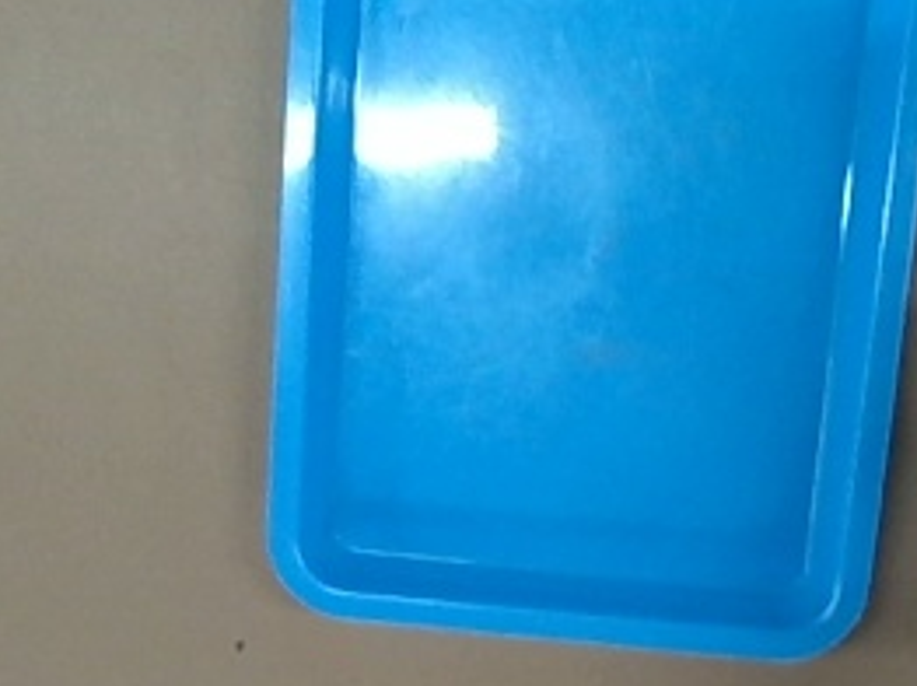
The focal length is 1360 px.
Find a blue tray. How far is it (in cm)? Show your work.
Position in the image: (607, 127)
Endpoints: (286, 222), (907, 261)
Span in pixels = √((907 − 286)² + (261 − 222)²) = 622 px
Physical span ≈ 26.3 cm
Distance from the camera = focal length × physical span ÷ span in pixels = 1360 × 26.3 ÷ 622 = 57.5 cm
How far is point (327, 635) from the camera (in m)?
0.637
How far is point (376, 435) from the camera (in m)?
0.616
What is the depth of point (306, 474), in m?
0.601
